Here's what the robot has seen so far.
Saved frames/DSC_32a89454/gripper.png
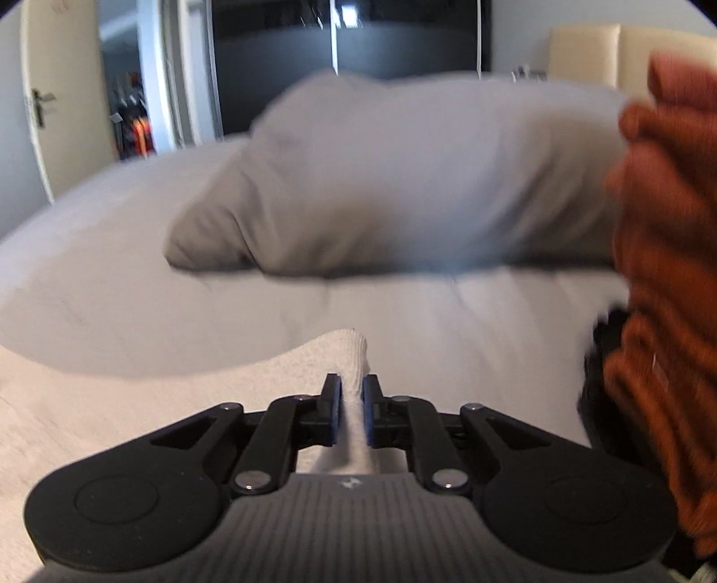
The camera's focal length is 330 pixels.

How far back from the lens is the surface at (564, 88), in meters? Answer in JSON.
{"answer_m": 0.36}
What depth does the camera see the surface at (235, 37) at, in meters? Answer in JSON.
{"answer_m": 1.49}
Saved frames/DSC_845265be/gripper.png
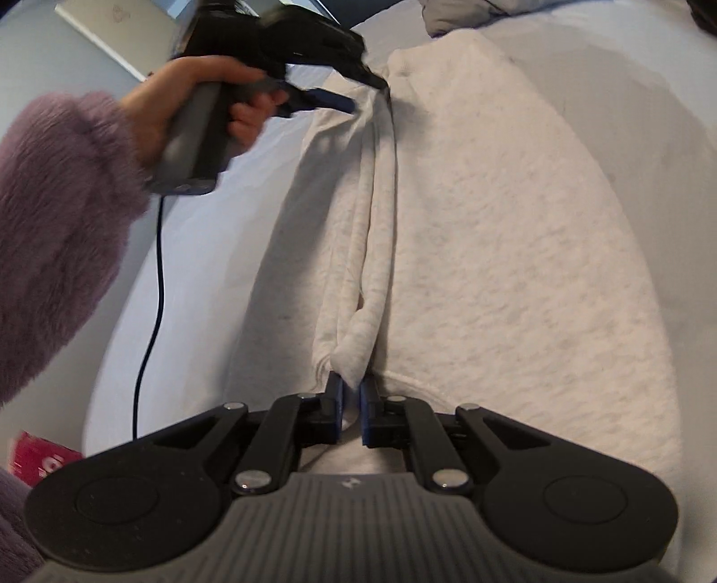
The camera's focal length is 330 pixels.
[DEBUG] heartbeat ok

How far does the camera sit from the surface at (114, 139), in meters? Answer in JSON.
{"answer_m": 0.14}
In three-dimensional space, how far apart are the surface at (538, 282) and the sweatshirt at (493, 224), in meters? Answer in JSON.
{"answer_m": 0.05}
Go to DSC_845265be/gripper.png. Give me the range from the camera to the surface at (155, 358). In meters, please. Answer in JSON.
{"answer_m": 0.45}
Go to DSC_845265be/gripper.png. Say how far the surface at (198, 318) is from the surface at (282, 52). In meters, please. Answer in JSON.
{"answer_m": 0.33}
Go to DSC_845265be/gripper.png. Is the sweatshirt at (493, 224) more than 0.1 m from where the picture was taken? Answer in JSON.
{"answer": true}
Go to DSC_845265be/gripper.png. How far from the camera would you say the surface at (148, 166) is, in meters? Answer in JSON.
{"answer_m": 0.17}
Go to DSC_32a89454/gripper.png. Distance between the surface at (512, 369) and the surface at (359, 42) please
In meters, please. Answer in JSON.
{"answer_m": 2.05}
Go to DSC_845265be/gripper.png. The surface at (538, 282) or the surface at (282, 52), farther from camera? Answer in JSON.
{"answer": "surface at (282, 52)"}
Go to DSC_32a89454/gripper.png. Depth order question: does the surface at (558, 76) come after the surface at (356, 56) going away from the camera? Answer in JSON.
{"answer": false}
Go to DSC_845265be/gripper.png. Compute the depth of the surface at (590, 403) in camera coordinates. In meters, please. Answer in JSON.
{"answer_m": 0.11}
